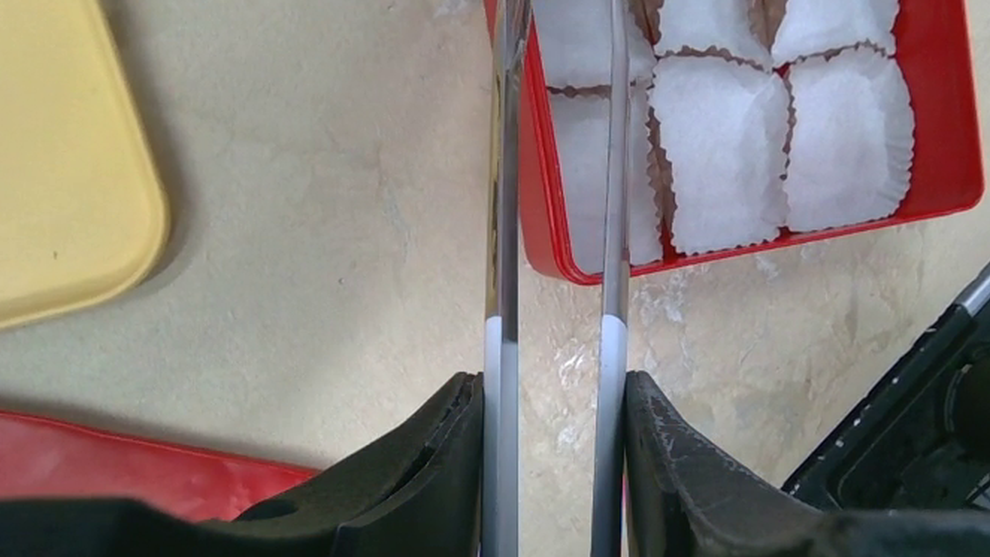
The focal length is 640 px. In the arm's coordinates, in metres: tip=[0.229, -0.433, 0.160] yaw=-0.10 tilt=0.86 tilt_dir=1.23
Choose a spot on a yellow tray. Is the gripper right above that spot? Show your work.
Yellow tray: pixel (55, 193)
Going straight down, the gripper lands at: (481, 332)
Offset right in the picture ~ -0.159 m
Offset up in the picture ~ 0.055 m
Picture right, in the arm's axes = (cos(yaw), sin(yaw)) = (cos(-0.10), sin(-0.10)) = (0.995, -0.100)
Picture up, in the arm's axes = (-sin(yaw), cos(yaw)) = (0.100, 0.995)
Move = offset right * picture right + offset up * picture up = -0.159 * (0.995, -0.100) + 0.055 * (0.100, 0.995) = (-0.153, 0.071) m
Target = tip + move = (0.229, -0.433) + (-0.153, 0.071) = (0.076, -0.362) m
Length of the move = sqrt((-0.153)**2 + 0.071**2) = 0.169 m
Lined up (within 0.02 m)? 0.169 >= 0.02, so no
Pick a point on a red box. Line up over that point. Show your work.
Red box: pixel (935, 55)
Going straight down, the gripper lands at: (481, 332)
Offset right in the picture ~ 0.203 m
Offset up in the picture ~ 0.130 m
Picture right, in the arm's axes = (cos(yaw), sin(yaw)) = (cos(-0.10), sin(-0.10)) = (0.995, -0.100)
Picture up, in the arm's axes = (-sin(yaw), cos(yaw)) = (0.100, 0.995)
Move = offset right * picture right + offset up * picture up = 0.203 * (0.995, -0.100) + 0.130 * (0.100, 0.995) = (0.215, 0.109) m
Target = tip + move = (0.229, -0.433) + (0.215, 0.109) = (0.444, -0.324) m
Length of the move = sqrt(0.215**2 + 0.109**2) = 0.241 m
Already lined up (within 0.02 m)? 0.241 >= 0.02, so no
